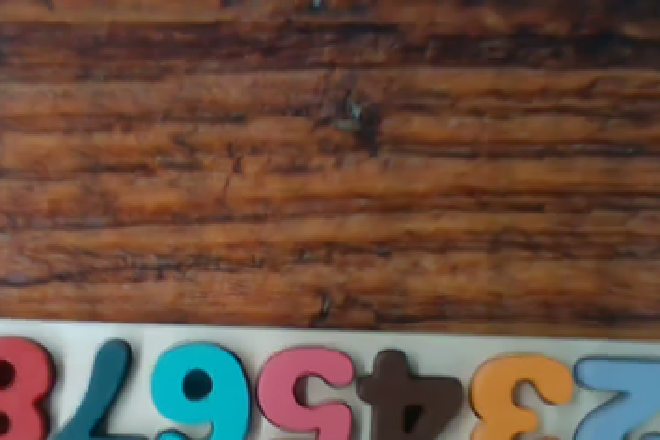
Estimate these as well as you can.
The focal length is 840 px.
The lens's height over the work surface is 12.7 in.
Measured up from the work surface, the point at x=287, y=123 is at 0.0 in.
